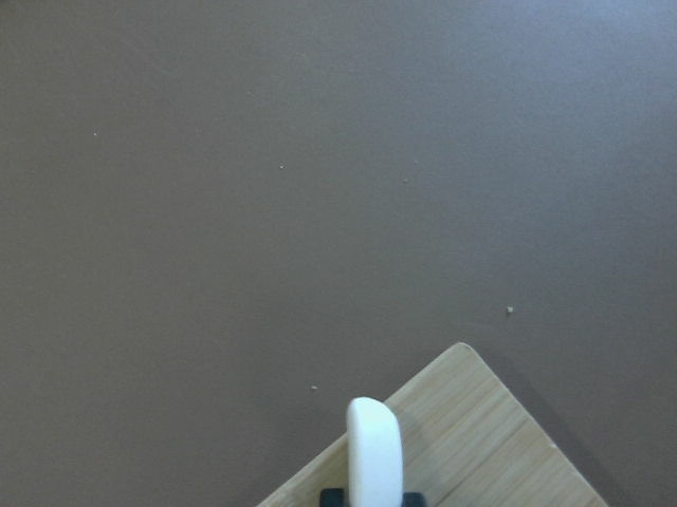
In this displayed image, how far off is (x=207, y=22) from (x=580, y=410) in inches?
9.37

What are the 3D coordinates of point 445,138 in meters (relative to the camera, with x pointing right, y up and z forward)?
(0.049, 0.054, 0.225)

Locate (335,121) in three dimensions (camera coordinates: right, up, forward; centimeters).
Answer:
(-0.1, 6.1, 22.4)

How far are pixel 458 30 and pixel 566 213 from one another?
10.8 cm

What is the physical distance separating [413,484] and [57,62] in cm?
23.4

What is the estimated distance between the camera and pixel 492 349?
193 millimetres

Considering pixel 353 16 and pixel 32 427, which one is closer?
pixel 32 427

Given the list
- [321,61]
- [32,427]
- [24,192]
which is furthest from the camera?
[321,61]

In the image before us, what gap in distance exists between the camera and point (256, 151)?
0.216m

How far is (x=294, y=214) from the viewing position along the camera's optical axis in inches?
8.16

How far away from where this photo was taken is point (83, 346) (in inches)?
7.22

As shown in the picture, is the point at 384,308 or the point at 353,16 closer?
the point at 384,308

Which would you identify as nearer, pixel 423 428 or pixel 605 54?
pixel 423 428

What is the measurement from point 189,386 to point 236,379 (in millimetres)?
17

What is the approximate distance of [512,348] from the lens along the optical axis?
7.65 inches

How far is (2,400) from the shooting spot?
0.175m

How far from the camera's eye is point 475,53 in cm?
24.4

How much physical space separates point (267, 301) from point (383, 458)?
77mm

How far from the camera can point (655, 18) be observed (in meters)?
0.261

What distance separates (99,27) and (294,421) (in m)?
0.202

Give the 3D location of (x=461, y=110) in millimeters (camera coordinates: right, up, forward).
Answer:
(58, 69, 232)

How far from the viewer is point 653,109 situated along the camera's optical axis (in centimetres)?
24.0

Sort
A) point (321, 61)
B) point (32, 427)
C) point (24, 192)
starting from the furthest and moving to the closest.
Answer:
point (321, 61) → point (24, 192) → point (32, 427)
